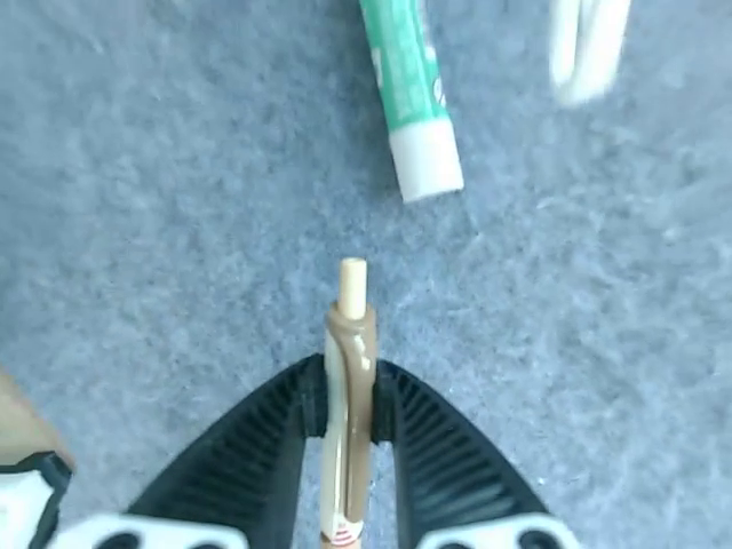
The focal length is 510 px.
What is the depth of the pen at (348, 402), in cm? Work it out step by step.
Physical size ≈ 1.0 cm
Edges: (327, 402), (371, 404)
Size in the image = √((371 − 327)² + (404 − 402)²) = 44 px
Distance = focal length × physical size / size in the image = 510 × 1.0 / 44 = 11.6 cm
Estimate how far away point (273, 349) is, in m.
0.184
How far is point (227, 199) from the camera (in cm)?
18.1
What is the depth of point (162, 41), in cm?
17.7
